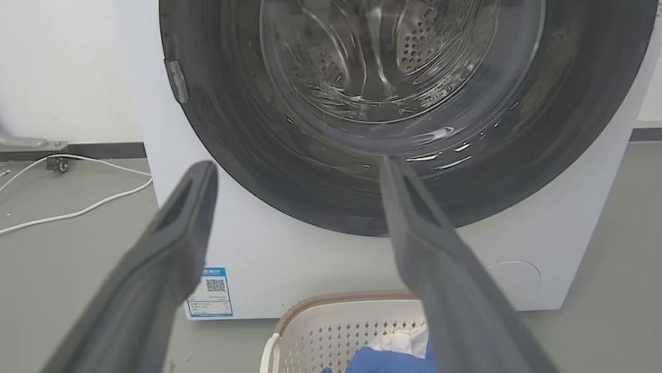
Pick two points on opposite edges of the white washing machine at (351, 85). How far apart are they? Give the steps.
True size ≈ 59.1 cm
Opposite edges: (137, 85), (646, 85)
Size in the image = 646 - 137 = 509 px
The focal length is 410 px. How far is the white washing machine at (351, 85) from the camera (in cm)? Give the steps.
Distance from the camera = focal length * true size / size in the image = 410 * 59.1 / 509 = 47.6 cm
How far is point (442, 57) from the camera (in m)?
0.501
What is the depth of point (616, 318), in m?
0.673
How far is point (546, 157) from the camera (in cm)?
47.1
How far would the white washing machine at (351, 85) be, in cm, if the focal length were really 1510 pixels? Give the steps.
Distance from the camera = focal length * true size / size in the image = 1510 * 59.1 / 509 = 175.3 cm
